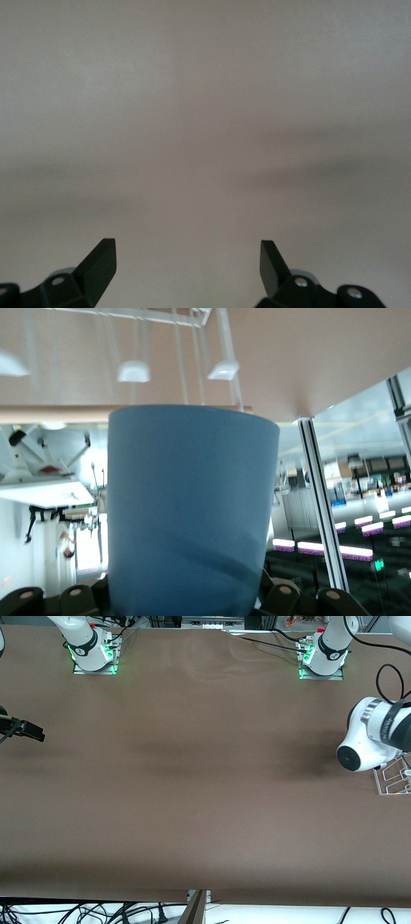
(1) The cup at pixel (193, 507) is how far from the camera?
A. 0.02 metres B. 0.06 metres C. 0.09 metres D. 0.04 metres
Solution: C
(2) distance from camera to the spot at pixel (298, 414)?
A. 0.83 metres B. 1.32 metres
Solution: A
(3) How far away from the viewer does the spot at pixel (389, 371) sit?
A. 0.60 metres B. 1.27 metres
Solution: A
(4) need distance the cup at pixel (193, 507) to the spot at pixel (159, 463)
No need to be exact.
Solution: 0.02 metres
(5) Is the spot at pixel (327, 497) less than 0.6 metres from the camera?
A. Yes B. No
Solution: B
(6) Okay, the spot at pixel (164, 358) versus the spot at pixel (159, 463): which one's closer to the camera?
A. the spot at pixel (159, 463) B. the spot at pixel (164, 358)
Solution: A
